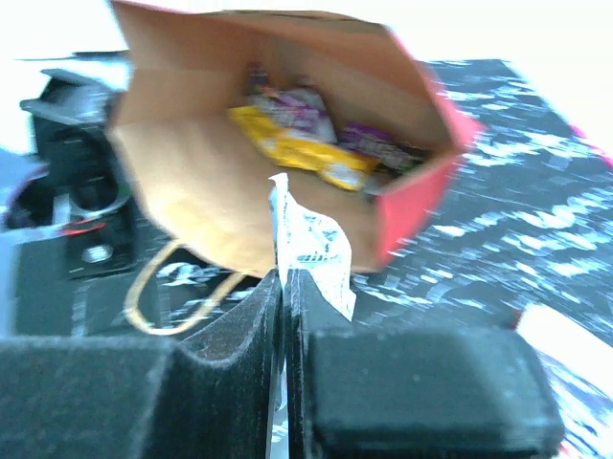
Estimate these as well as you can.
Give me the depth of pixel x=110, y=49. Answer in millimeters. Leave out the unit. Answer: 582
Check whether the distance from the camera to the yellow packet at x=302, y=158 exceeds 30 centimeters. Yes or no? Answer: Yes
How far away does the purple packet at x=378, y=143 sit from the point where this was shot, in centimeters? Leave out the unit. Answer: 48.5
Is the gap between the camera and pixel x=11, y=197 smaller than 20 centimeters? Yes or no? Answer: No
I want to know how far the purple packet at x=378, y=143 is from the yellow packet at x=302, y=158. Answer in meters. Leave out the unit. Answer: 0.101
